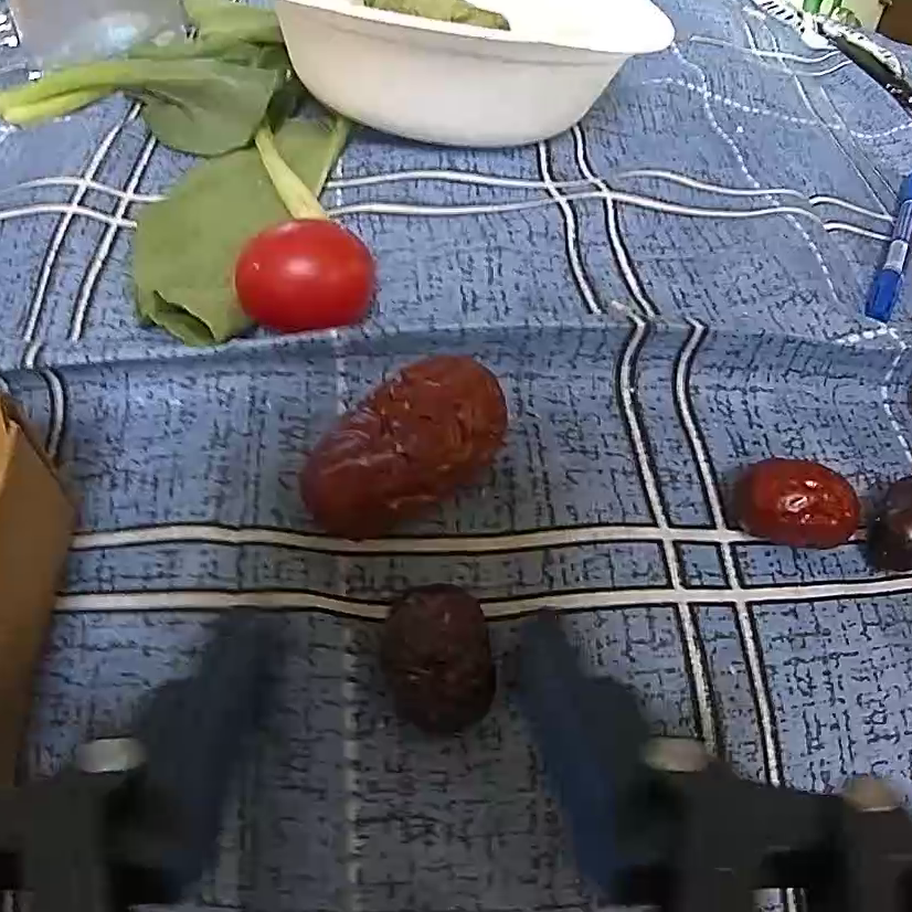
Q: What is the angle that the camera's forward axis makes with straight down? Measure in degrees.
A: 32 deg
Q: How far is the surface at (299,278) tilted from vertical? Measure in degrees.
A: 58 deg
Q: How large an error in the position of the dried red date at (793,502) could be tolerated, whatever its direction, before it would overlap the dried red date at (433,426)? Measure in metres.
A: 0.05 meters
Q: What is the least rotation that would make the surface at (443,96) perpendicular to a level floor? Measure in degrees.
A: 17 deg
